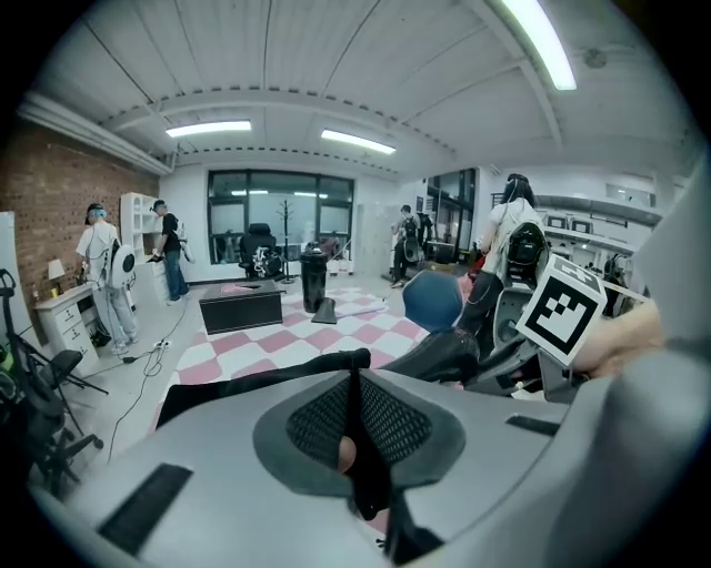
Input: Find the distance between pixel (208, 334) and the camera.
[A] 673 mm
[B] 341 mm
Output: [B]
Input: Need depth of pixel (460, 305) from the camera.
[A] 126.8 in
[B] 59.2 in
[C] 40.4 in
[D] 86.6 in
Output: [C]
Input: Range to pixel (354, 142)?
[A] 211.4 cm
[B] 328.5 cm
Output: [A]
